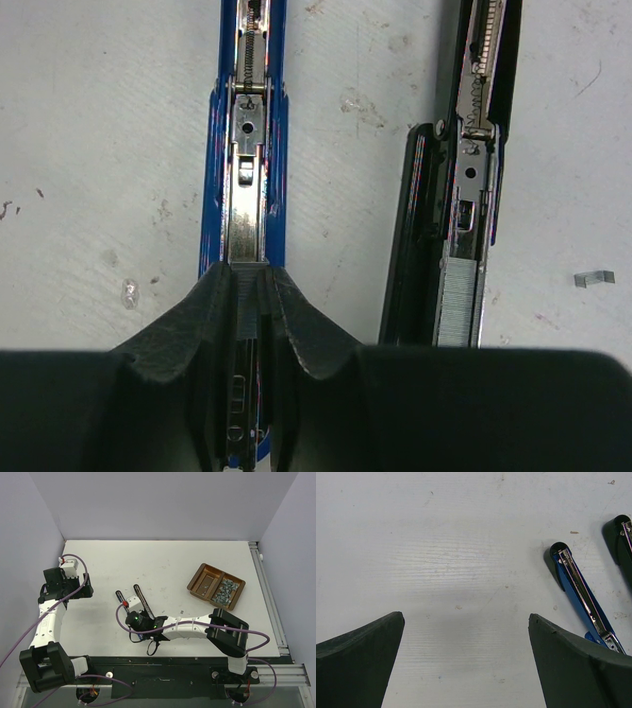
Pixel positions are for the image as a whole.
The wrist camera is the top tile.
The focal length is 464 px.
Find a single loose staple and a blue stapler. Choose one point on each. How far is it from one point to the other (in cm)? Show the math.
Single loose staple: at (594, 276), depth ≈ 19.3 cm
Blue stapler: at (247, 122), depth ≈ 16.6 cm
Offset in the image plane ≈ 15.7 cm
Depth offset = 19.3 − 16.6 = 2.7 cm
Distance = √(offset in the image plane² + depth offset²) = √(15.7² + 2.7²) = 15.9 cm
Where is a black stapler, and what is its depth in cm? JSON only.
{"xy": [468, 166], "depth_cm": 16.7}
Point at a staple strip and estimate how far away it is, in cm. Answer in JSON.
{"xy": [458, 303], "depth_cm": 16.5}
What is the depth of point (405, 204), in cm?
18.6
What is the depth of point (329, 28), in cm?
19.4
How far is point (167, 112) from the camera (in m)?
0.192
